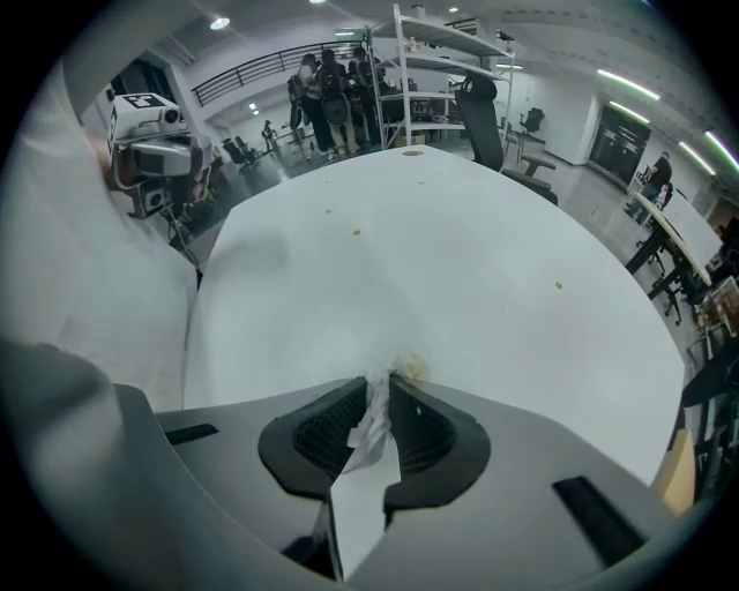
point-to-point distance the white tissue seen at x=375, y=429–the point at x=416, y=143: 233.4 centimetres
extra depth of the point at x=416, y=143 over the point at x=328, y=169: 117.5 centimetres
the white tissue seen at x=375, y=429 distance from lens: 9.6 centimetres
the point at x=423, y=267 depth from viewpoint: 16.5 centimetres
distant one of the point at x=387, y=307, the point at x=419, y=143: the point at x=419, y=143
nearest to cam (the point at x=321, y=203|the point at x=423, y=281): the point at x=423, y=281
